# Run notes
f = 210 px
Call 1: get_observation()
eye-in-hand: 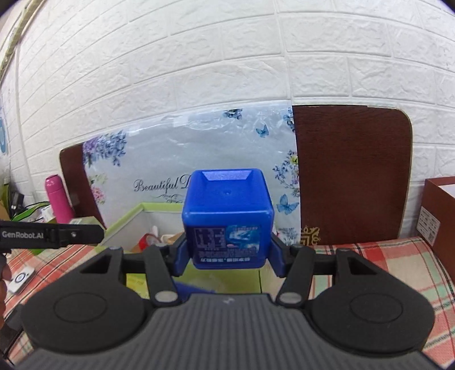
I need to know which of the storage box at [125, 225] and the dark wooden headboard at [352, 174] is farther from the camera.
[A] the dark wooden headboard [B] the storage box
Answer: B
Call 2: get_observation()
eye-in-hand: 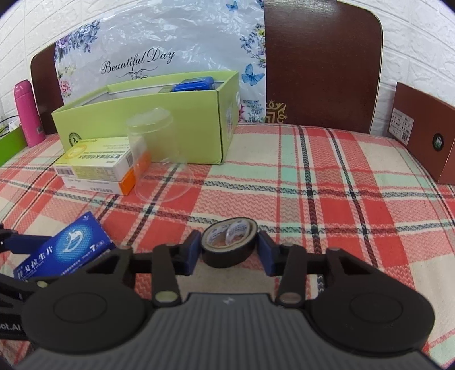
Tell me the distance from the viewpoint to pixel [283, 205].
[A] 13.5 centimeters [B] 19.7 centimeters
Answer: B
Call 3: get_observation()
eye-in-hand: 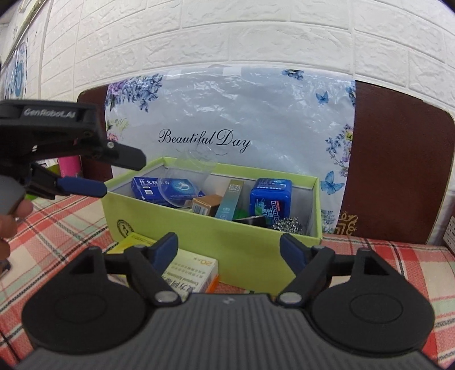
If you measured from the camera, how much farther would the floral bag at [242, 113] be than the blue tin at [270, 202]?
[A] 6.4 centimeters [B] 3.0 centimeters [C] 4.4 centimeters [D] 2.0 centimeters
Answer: A
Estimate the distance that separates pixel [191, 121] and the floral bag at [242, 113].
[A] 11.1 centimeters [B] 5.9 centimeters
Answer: A
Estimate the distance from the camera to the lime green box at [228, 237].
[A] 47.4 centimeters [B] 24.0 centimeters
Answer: B
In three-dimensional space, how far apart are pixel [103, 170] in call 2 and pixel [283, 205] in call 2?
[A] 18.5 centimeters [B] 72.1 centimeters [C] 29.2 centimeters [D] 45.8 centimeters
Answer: A
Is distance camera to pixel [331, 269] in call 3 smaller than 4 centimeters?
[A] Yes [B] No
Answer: B
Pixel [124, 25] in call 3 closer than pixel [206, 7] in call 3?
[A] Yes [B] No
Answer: B
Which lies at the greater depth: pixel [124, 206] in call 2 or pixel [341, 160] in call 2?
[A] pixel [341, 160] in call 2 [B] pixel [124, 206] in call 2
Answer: A
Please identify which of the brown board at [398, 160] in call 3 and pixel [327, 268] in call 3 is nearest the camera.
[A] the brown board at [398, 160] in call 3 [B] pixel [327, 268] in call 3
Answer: B
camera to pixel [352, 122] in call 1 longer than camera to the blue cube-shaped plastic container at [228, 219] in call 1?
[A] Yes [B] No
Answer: A
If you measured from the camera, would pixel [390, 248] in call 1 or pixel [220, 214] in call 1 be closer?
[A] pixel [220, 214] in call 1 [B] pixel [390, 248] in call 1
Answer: A
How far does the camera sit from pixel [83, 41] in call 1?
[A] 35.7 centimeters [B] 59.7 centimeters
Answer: A
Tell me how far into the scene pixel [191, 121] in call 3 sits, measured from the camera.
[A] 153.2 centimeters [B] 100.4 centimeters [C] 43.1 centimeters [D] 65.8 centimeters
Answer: C
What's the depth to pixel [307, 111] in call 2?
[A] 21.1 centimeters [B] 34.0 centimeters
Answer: B
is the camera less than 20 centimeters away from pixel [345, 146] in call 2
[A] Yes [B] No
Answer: B
